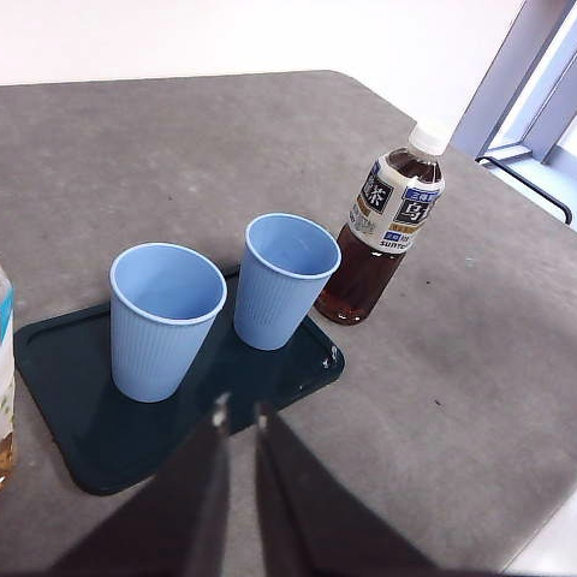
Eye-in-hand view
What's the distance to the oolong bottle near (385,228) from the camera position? 46.6 cm
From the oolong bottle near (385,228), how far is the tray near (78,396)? 28.6 cm
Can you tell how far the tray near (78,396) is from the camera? 42.4 cm
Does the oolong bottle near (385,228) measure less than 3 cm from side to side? No
